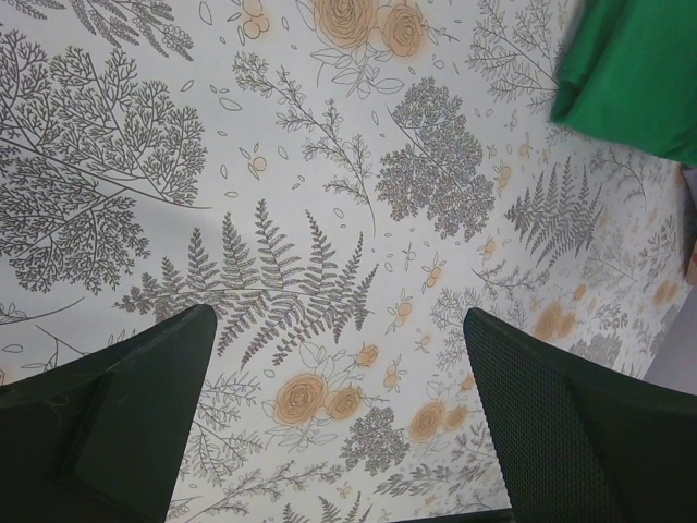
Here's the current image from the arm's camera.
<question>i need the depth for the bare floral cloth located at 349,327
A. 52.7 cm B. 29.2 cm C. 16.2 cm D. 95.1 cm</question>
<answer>B</answer>
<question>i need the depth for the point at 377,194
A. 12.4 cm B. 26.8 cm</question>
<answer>B</answer>
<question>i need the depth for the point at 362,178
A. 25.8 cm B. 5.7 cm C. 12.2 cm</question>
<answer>A</answer>
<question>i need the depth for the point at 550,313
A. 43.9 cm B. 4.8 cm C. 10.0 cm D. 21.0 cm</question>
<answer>A</answer>
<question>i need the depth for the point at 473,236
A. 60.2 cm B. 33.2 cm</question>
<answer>B</answer>
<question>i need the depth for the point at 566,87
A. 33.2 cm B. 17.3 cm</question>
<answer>A</answer>
